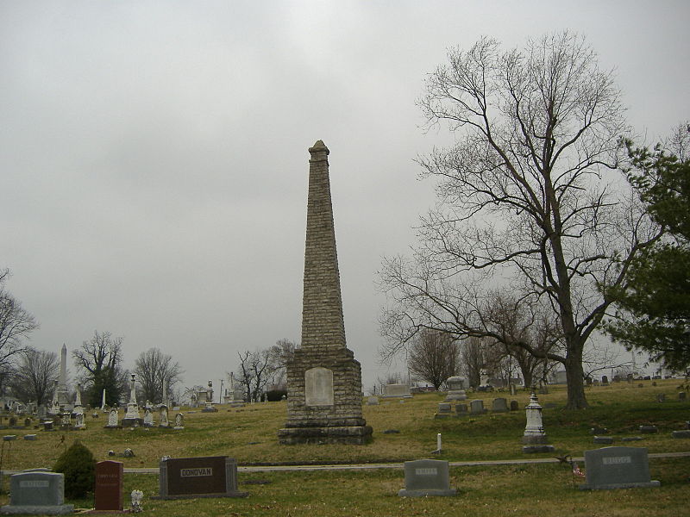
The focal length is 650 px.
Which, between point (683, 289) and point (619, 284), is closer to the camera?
point (683, 289)

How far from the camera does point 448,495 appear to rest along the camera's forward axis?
508 inches

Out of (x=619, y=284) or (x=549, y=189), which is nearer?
(x=619, y=284)

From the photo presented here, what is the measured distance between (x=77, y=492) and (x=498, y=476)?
30.7ft

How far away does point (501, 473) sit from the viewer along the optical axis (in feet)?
49.7

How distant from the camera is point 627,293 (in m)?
15.1

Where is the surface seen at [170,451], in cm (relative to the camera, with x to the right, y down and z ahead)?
(-645, 712, 2384)

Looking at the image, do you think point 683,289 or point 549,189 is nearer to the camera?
point 683,289

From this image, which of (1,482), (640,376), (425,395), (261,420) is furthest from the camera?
(640,376)

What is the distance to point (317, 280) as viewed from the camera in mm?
22531

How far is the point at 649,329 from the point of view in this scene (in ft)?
45.2

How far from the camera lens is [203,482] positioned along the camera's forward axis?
14.2 metres

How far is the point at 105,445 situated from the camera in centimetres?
2562

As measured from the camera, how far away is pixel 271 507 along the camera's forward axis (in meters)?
12.4

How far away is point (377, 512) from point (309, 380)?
10.5 meters

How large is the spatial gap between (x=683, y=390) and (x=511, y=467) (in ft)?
71.7

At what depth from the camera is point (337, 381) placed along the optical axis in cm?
2177

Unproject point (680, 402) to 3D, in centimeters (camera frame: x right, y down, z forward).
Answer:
(1431, 616, 2752)

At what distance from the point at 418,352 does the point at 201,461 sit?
53.6 meters

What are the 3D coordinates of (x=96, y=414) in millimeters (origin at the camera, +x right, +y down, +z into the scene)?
(-16304, 10200, 42312)

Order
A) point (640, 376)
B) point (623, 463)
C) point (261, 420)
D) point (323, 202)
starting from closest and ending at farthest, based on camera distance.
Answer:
point (623, 463), point (323, 202), point (261, 420), point (640, 376)

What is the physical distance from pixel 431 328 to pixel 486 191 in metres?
6.26

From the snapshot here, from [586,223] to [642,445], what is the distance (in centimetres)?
1020
